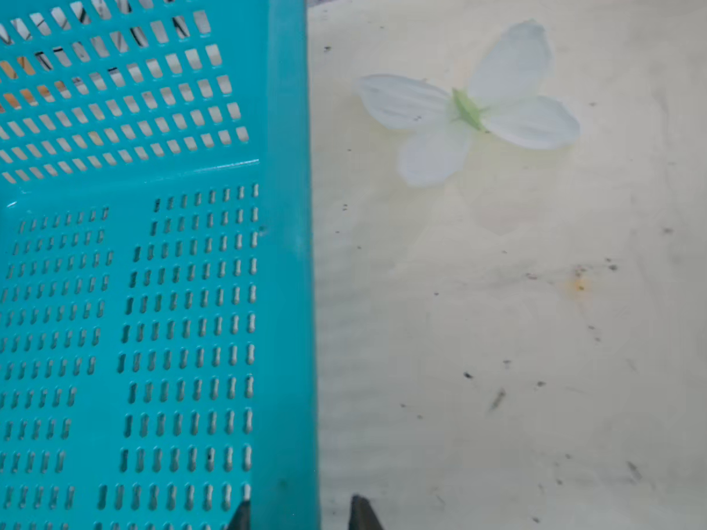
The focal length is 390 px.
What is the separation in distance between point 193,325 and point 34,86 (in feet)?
0.417

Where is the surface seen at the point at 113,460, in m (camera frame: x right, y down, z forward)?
(-0.105, 0.080, 0.152)

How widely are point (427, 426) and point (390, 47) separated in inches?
8.26

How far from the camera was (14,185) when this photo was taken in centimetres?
20.3

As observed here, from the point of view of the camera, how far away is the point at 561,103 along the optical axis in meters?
0.222

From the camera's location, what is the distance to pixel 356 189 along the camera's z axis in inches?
8.65

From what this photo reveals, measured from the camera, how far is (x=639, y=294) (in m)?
0.180

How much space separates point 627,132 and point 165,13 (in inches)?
8.46

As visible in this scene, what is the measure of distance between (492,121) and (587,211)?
0.212ft

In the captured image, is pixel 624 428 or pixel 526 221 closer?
pixel 624 428

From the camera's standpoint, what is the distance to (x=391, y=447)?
165 mm

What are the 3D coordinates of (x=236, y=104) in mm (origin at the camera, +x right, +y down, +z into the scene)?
(-58, -72, 190)

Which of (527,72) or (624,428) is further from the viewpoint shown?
(527,72)

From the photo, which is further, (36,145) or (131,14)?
(36,145)

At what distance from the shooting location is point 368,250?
0.669 ft

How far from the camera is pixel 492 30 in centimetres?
24.9

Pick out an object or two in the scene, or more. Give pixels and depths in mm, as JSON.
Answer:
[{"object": "turquoise basket", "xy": [287, 231], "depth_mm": 89}]

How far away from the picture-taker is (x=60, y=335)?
17.9cm
